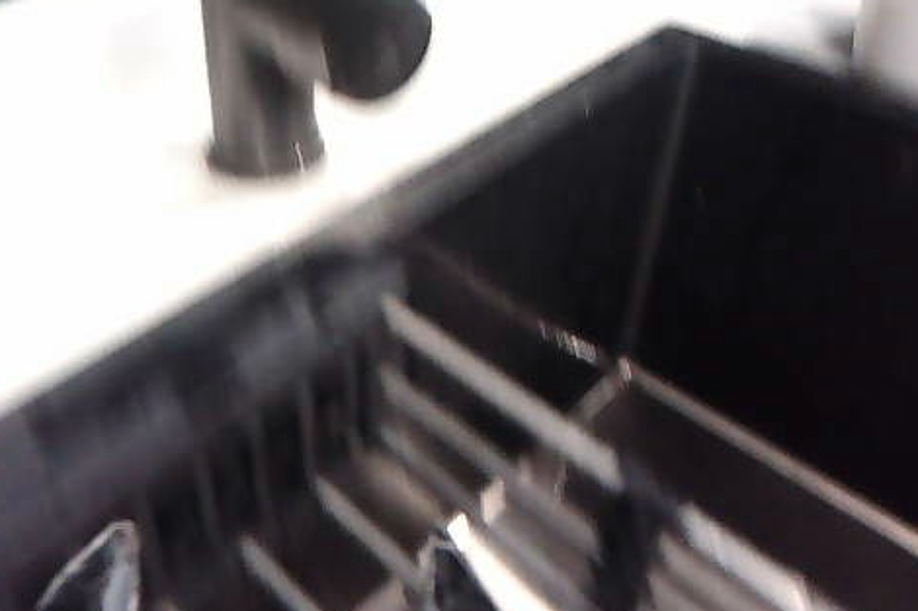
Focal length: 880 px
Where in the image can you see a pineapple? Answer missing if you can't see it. missing
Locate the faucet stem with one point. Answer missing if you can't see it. (x=252, y=28)
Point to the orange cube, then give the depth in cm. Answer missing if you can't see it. missing
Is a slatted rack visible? Yes
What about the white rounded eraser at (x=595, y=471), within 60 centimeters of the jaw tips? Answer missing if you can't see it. missing
